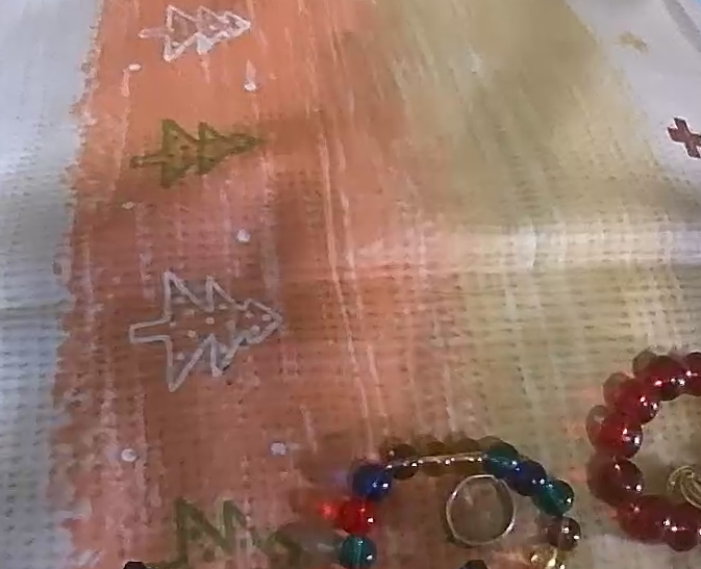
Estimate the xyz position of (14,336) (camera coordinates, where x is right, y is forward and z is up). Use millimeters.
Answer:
(-96, 165, -12)

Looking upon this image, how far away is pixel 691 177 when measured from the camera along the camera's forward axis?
0.732ft

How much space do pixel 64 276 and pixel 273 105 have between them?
94mm

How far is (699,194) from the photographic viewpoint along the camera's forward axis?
21.9cm

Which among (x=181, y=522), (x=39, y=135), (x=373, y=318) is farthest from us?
(x=39, y=135)

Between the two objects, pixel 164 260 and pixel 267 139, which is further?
pixel 267 139

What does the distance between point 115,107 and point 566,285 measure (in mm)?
164

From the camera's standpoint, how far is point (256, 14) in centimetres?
24.7

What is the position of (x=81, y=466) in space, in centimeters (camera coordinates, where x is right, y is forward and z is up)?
(-7.0, 15.0, -4.5)

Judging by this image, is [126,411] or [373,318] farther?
[373,318]

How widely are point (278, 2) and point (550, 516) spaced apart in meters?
0.220

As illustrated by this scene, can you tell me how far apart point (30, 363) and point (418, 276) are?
115 millimetres

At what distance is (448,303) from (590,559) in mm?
83

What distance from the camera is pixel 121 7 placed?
0.243m

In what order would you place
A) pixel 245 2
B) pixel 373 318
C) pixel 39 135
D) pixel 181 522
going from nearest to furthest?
pixel 181 522 < pixel 373 318 < pixel 39 135 < pixel 245 2

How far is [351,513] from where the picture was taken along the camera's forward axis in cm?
15.3

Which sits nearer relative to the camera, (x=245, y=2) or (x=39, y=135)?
(x=39, y=135)

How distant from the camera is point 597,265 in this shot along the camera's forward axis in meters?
0.197

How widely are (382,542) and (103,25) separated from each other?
8.74 inches

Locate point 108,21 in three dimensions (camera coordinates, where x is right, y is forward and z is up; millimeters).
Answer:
(-96, 238, 114)

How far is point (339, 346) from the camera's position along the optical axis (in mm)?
177

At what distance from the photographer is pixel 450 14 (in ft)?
0.851

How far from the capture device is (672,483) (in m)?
0.165
